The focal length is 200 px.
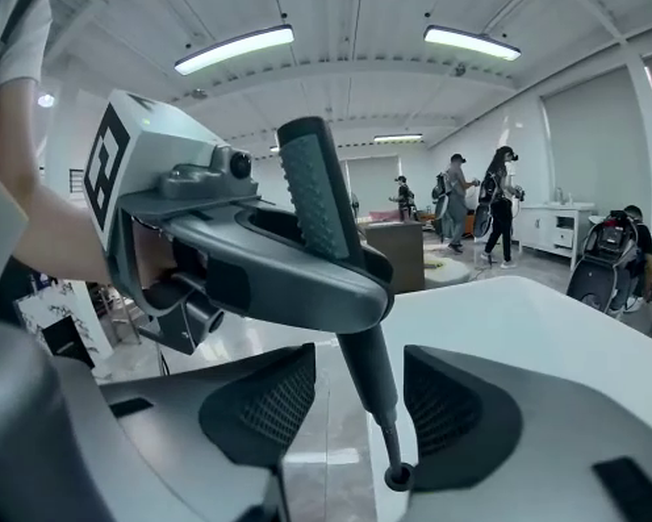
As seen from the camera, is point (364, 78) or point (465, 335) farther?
point (364, 78)

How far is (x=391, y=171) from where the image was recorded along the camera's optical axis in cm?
521.5

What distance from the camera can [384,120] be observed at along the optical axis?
4.259 metres

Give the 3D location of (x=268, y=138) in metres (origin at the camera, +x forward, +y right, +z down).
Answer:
(4.586, -1.562, -3.148)

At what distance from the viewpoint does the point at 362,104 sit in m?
3.563

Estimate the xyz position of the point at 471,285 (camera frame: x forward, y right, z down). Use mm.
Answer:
(750, 645, 123)

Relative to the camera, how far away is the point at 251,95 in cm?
283.9

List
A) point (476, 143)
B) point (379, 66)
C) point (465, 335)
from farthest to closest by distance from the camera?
point (476, 143), point (379, 66), point (465, 335)

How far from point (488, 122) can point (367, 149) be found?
332.5 centimetres

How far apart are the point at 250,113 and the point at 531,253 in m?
6.399

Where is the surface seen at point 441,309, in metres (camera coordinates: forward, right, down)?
(0.729, 0.468, 0.209)

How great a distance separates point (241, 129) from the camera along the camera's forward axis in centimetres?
408.8

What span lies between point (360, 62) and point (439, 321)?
3568 mm

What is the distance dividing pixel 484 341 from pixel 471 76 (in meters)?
4.209

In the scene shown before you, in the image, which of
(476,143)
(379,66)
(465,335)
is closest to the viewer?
(465,335)

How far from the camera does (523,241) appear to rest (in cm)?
267.3

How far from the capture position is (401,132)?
461.1 centimetres

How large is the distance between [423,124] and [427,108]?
56.9 cm

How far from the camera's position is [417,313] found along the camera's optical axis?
2.460ft

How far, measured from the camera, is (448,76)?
2101 millimetres

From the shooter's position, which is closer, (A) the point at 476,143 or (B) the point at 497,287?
(B) the point at 497,287

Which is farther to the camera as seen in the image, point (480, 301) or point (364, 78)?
point (364, 78)

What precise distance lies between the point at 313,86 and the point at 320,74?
0.692m
